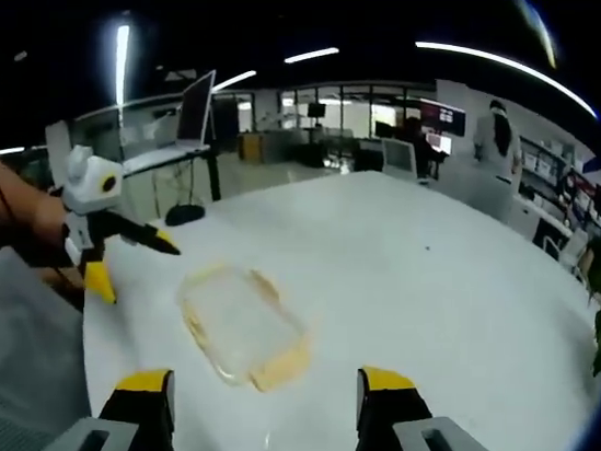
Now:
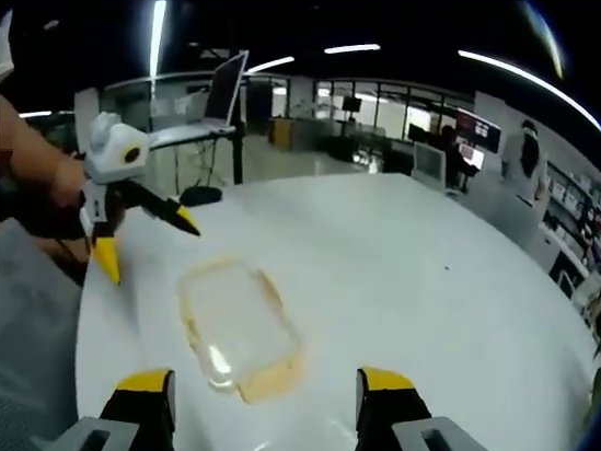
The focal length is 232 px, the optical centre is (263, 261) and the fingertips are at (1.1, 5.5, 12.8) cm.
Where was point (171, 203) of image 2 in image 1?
[148, 228]
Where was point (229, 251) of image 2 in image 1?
[221, 259]
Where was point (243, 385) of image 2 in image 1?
[256, 375]
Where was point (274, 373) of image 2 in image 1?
[285, 360]
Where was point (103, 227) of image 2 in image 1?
[91, 252]
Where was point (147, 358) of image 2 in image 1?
[146, 365]
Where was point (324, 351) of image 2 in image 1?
[327, 338]
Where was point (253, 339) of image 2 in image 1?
[257, 333]
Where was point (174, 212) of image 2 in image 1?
[153, 236]
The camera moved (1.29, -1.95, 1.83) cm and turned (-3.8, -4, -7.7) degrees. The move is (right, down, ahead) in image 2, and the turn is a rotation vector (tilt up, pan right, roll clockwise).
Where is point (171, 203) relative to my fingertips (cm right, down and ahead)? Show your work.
Match in image 1: (148, 228)
Lens distortion: small
Corrected for the turn = (148, 228) rotated by (3.8, 4, 7.7) degrees = (172, 200)
Shift in y = 200 - 203 = -3 px, too small to triangulate
Depth ~ 29.5 cm
Right of the camera ~ -12.6 cm
Down from the camera ~ -8.1 cm
Offset = (right, down, depth) - fingertips = (-12.6, -8.1, 29.5) - (1.1, 5.5, 12.8) = (-13.7, -13.6, 16.7) cm
If I closed now, would that point be between the fingertips? no
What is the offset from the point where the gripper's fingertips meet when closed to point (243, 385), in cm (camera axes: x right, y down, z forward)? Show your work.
Match in image 1: (256, 375)
Lens distortion: too large to triangulate
Depth ~ 19.2 cm
Right of the camera ~ -1.8 cm
Down from the camera ~ 11.5 cm
Offset = (right, down, depth) - fingertips = (-1.8, 11.5, 19.2) - (1.1, 5.5, 12.8) = (-2.9, 6.0, 6.4) cm
If I closed now, would that point be between the fingertips? no
